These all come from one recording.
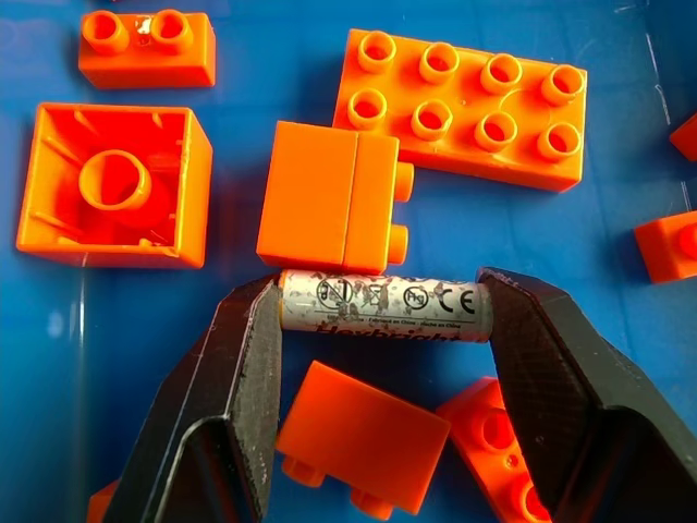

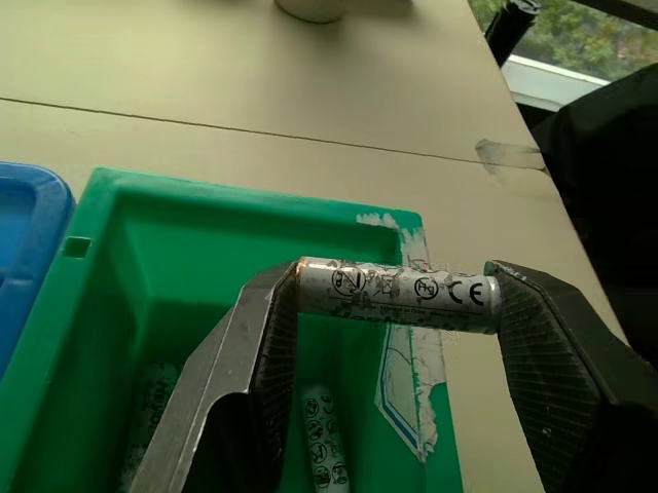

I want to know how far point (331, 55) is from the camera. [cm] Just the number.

34

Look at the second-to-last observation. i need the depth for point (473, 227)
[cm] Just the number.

11

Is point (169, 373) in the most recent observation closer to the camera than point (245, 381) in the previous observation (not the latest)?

No

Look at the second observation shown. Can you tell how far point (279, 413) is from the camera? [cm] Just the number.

7

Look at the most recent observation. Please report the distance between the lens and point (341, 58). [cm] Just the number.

35

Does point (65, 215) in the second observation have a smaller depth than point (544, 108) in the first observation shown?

No

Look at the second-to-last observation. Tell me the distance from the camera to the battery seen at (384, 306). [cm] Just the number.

9

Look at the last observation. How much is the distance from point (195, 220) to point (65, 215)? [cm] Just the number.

5

